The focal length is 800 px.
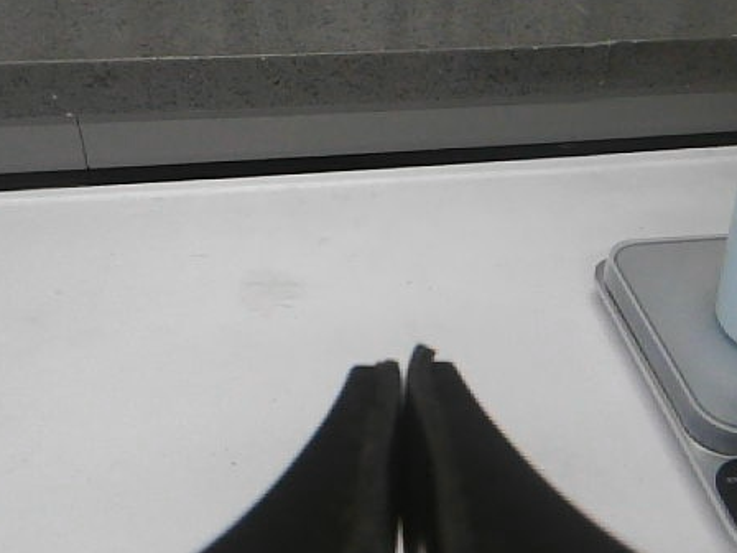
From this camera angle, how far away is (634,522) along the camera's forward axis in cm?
37.0

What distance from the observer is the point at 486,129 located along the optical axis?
611 millimetres

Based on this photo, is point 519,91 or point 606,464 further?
point 519,91

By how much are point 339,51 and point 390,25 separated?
5.6cm

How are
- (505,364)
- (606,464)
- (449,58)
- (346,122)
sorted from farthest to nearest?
(346,122) > (449,58) > (505,364) > (606,464)

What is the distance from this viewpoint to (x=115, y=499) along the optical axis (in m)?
0.38

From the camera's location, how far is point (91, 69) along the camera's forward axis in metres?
0.52

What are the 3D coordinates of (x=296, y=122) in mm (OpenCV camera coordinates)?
(-52, -112, 584)

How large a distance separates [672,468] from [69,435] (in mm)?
294

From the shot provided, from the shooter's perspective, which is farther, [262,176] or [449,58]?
[262,176]

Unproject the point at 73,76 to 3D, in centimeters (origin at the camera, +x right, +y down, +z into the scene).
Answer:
(-19.0, -12.9, 52.5)

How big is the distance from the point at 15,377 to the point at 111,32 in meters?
0.25

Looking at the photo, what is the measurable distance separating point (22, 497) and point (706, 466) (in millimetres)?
313

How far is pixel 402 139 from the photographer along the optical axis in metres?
0.61

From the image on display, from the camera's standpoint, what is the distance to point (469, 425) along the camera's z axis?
0.10m

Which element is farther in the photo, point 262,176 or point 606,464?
point 262,176

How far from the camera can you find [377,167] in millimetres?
618

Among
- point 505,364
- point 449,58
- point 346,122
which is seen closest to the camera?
point 505,364

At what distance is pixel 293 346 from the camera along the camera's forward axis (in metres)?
0.46

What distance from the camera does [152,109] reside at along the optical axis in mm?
547

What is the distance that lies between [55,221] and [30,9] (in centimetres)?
16.3

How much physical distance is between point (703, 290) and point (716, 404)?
83mm

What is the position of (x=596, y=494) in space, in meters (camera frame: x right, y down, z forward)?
(0.107, 0.102, 0.382)
